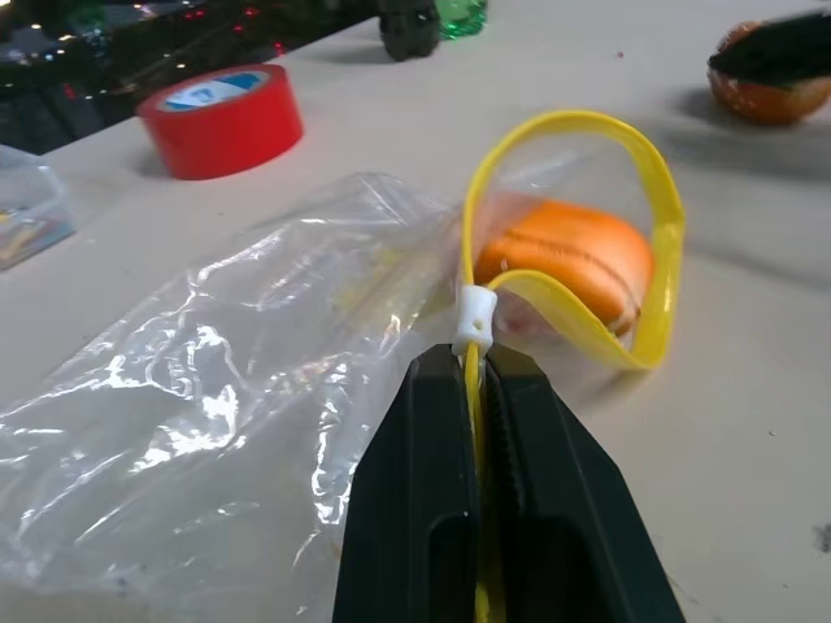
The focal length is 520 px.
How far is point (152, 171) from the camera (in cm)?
39.0
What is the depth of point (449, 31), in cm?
49.3
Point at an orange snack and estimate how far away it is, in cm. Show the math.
Position in the image: (581, 245)
Edges: (504, 233), (646, 286)
Size in pixels = √((646 - 504)² + (286 - 233)²) = 152 px
Physical size ≈ 4.6 cm
Distance from the camera = focal length × physical size / size in pixels = 520 × 4.6 / 152 = 15.7 cm
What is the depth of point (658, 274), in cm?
17.2
